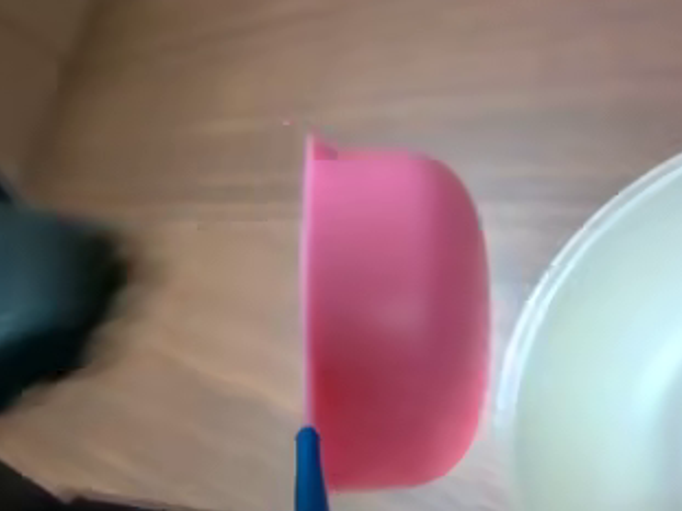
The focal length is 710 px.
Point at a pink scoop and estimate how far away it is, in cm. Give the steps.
Pixel: (393, 259)
Edges: (394, 152), (394, 485)
Apparent size = 485 - 152 = 333 px
Real size ≈ 5.9 cm
Distance from the camera = focal length × real size / apparent size = 710 × 5.9 / 333 = 12.6 cm
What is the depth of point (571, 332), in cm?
23.0
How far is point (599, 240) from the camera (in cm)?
22.0
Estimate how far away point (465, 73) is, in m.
0.41
